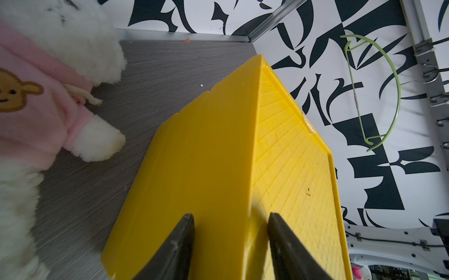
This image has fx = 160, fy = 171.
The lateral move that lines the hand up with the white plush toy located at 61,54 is 16 cm to the left.
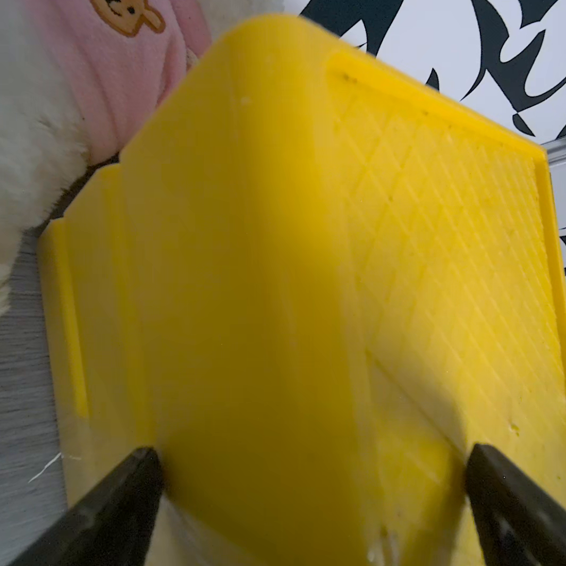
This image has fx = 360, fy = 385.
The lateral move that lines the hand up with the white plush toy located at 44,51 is 12 cm to the left.
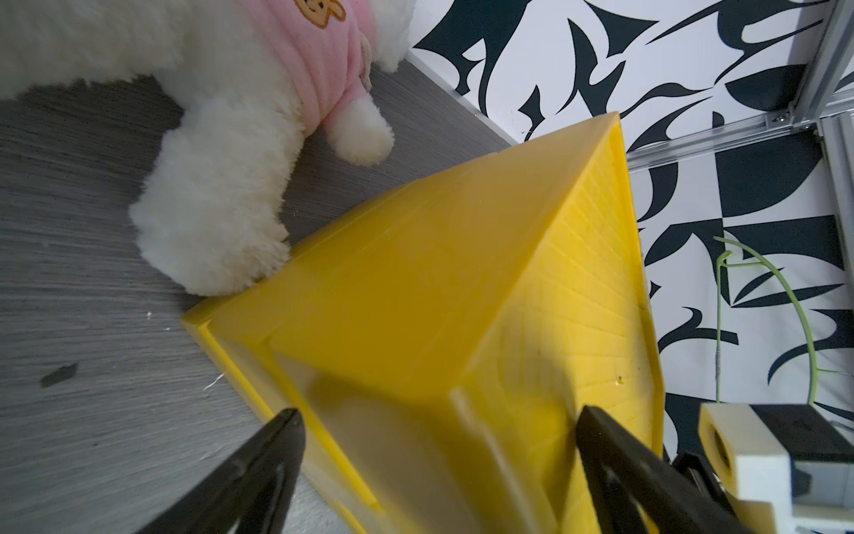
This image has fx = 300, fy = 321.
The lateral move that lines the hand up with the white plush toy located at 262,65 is 10 cm to the left.
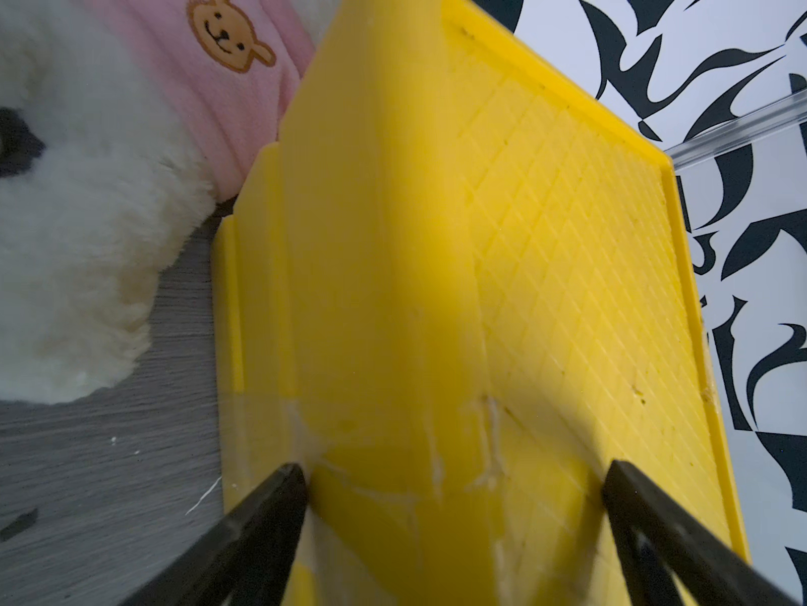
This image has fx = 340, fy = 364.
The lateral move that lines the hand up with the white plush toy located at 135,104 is 14 cm to the left.
